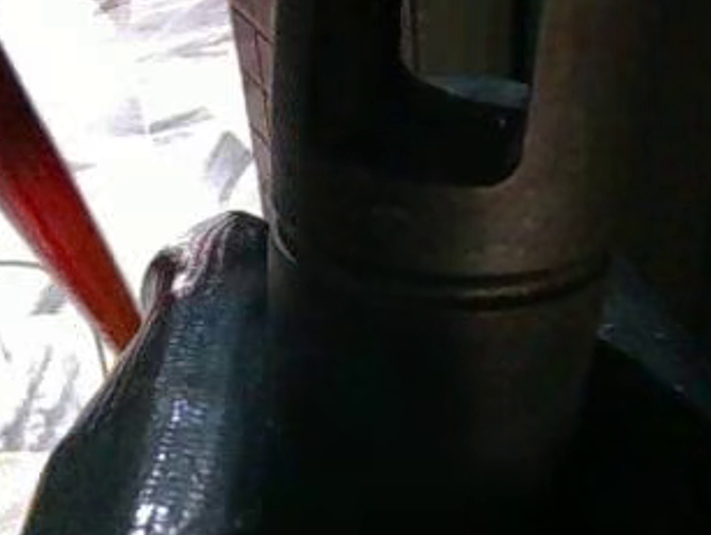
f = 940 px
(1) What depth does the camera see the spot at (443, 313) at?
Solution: 5.8 cm
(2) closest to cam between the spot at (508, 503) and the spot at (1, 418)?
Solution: the spot at (508, 503)
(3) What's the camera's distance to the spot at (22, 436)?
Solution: 107.1 cm
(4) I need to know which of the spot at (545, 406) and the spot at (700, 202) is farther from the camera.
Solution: the spot at (700, 202)
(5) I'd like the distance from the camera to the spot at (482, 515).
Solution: 6.4 cm
